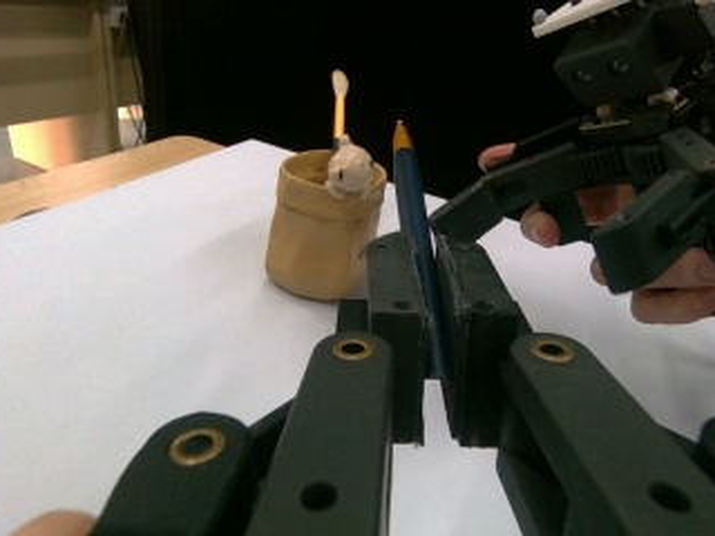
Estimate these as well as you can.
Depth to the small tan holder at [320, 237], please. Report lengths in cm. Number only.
29.8
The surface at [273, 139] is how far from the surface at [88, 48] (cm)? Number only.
76.4
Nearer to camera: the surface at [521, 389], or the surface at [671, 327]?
surface at [521, 389]
